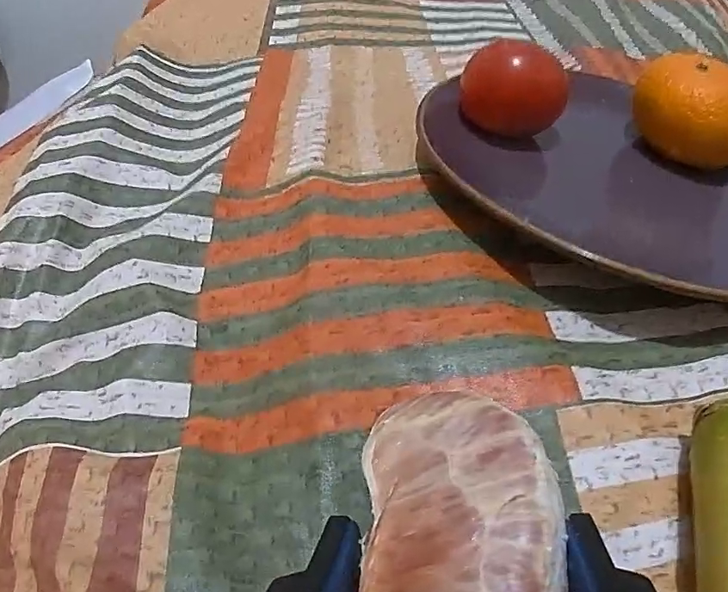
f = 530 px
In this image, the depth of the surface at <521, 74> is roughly 21.0 centimeters.
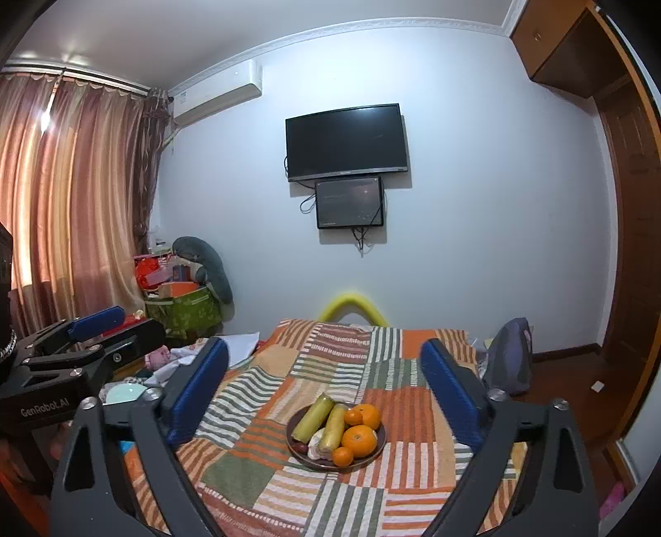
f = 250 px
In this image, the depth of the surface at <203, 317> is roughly 165.8 centimeters.
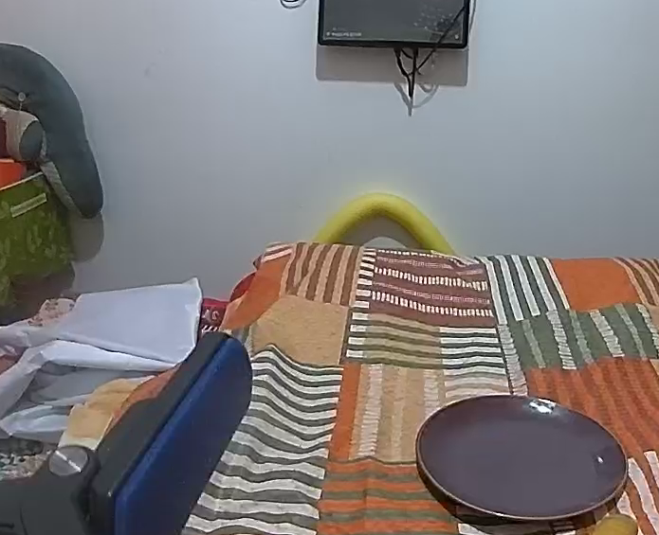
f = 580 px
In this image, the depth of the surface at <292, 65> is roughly 154.7 centimeters.
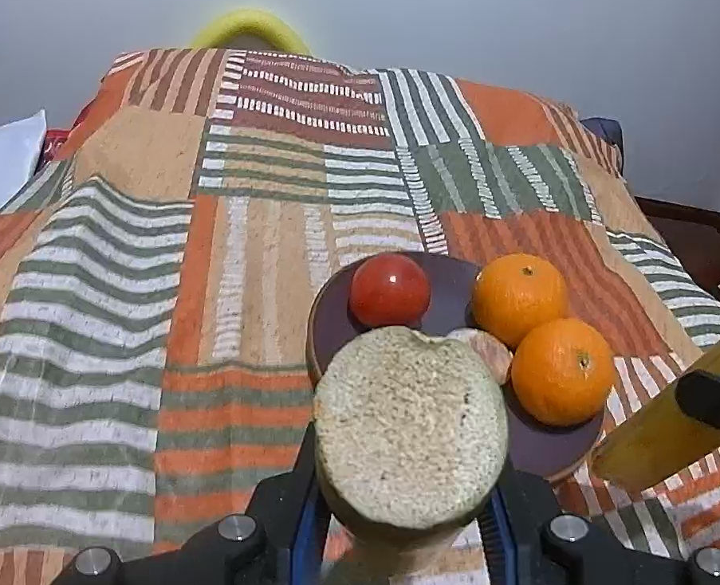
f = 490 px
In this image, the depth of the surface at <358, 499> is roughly 8.0 centimeters.
